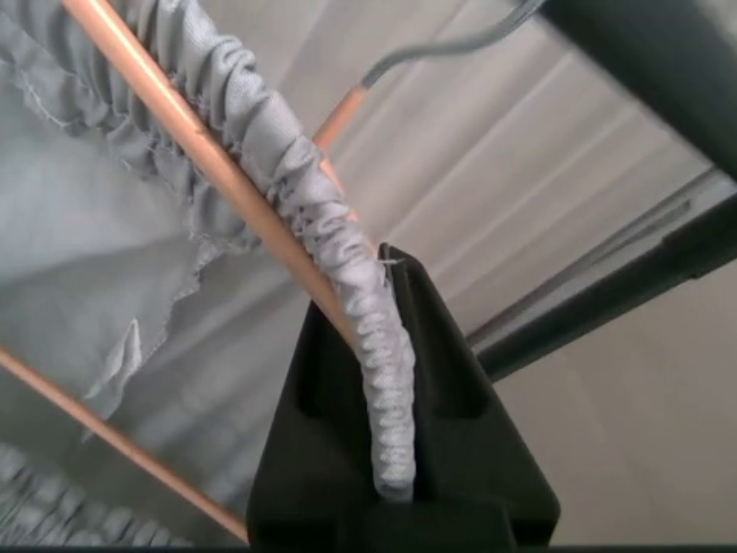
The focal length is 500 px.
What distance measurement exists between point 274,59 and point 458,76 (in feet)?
1.062

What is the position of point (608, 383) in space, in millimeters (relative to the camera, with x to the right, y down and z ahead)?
(566, 252, 1229)

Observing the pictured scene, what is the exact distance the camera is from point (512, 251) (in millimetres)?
1349

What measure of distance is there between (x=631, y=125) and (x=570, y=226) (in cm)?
31.1

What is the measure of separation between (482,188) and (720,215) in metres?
0.890

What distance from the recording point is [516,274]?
1456mm

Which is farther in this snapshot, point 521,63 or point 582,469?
point 582,469

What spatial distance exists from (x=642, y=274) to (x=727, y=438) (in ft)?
3.399

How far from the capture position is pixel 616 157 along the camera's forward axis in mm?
1120

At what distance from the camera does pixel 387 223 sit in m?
1.140

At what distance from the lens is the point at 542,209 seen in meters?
1.217

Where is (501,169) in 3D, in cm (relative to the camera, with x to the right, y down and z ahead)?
(27.5, -22.3, 107.2)

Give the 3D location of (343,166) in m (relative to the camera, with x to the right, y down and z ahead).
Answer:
(-0.050, -0.212, 0.968)

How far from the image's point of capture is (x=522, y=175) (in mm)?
1099

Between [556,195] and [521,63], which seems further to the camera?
[556,195]

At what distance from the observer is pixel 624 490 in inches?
45.60

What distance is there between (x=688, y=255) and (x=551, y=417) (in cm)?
118.0

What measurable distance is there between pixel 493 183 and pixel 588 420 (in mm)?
621

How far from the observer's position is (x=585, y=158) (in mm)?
1101

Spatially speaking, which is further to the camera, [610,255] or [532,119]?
[610,255]

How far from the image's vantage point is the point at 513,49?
2.807 feet
